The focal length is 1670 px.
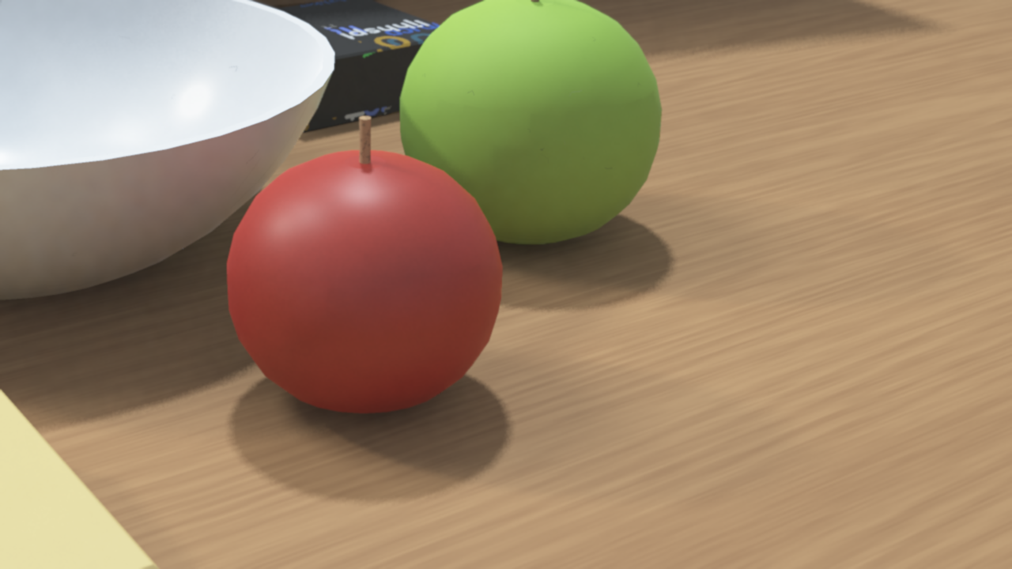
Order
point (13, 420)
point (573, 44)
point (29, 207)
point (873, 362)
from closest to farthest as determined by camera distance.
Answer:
point (13, 420)
point (29, 207)
point (873, 362)
point (573, 44)

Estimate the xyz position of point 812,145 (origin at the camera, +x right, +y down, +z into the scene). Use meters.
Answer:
(0.103, -0.047, 0.563)

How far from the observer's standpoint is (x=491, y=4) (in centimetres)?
45.7

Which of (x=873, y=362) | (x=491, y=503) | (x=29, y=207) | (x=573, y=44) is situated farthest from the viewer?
(x=573, y=44)

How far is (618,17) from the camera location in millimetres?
708

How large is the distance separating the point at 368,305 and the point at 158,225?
0.081 metres

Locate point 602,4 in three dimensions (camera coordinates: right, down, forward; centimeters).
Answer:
(4.2, -12.2, 72.8)

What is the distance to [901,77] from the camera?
640 millimetres

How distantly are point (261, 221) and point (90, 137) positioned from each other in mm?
173

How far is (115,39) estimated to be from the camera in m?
0.520

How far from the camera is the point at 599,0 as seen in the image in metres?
0.734

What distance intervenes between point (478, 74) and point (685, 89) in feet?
0.638

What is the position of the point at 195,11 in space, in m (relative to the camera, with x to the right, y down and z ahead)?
(-0.096, -0.084, 0.513)

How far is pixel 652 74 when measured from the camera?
0.462 metres

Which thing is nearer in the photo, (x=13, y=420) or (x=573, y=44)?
(x=13, y=420)

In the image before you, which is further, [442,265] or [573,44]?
[573,44]

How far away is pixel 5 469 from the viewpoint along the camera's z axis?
0.974ft

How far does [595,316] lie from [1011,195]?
16.9 centimetres

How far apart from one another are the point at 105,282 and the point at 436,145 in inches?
3.73

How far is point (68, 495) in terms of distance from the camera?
0.290 meters

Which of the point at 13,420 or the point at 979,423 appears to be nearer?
the point at 13,420

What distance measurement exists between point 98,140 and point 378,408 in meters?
0.188

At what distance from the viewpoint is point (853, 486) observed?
14.07 inches
